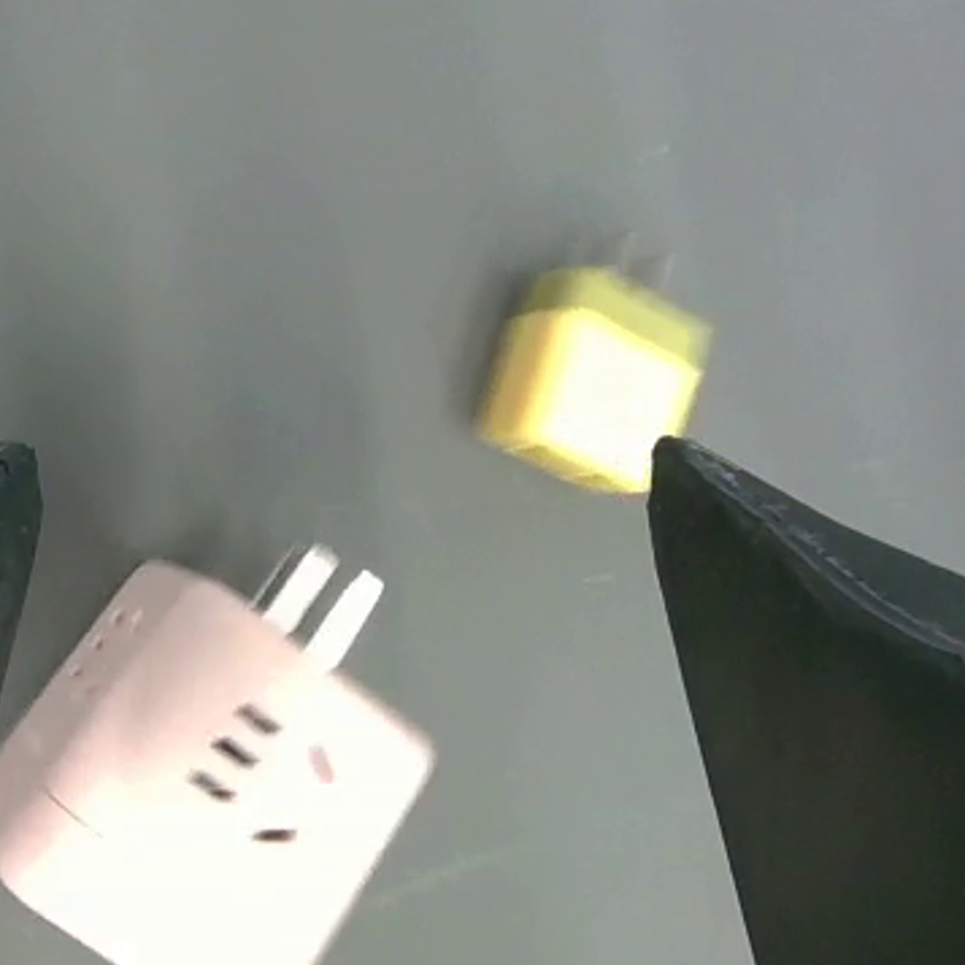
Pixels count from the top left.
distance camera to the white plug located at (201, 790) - 177mm
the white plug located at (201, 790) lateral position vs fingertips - 23mm to the left
